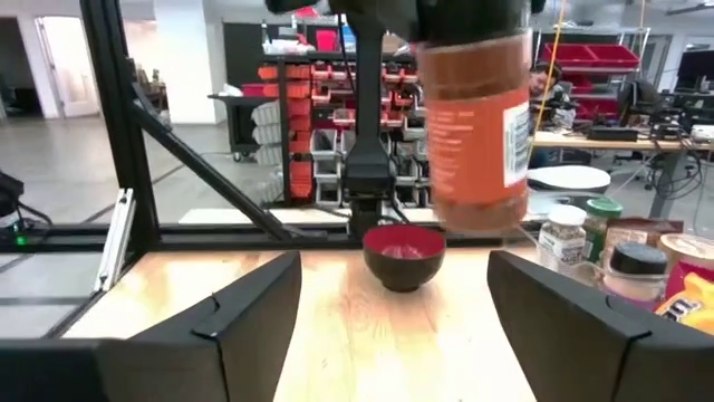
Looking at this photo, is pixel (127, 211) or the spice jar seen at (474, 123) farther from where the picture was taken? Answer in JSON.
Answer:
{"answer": "pixel (127, 211)"}
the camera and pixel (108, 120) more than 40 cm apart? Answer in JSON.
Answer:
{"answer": true}
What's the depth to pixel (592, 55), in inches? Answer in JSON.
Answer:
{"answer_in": 161.2}
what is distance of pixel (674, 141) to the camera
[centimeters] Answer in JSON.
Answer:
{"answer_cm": 213.6}
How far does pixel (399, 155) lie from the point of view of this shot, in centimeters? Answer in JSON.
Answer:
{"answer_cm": 238.8}
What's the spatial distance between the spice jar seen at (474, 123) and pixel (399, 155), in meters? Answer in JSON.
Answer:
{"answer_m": 2.273}
